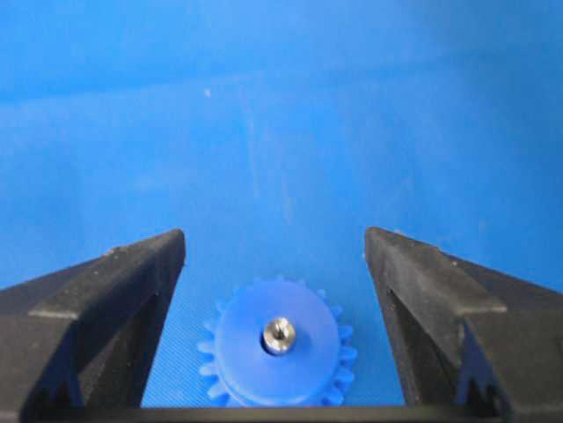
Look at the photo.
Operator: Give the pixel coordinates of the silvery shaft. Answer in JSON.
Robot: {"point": [279, 334]}
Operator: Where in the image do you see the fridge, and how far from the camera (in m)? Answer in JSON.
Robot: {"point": null, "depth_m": null}
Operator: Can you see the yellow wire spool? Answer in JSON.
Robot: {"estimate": false}
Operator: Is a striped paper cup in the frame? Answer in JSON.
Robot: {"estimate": false}
